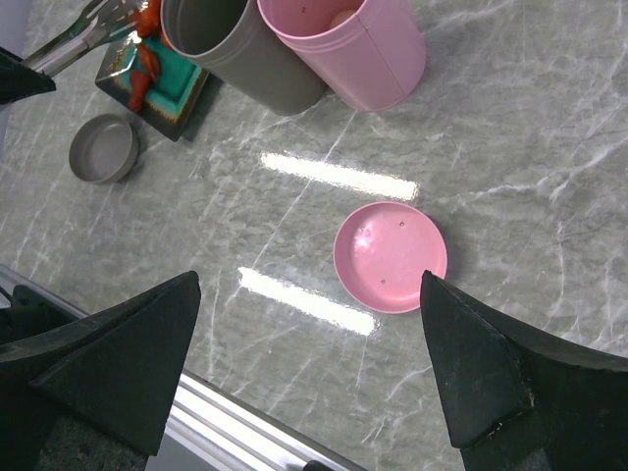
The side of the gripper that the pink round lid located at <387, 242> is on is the right.
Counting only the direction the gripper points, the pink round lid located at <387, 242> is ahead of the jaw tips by 165 millimeters.
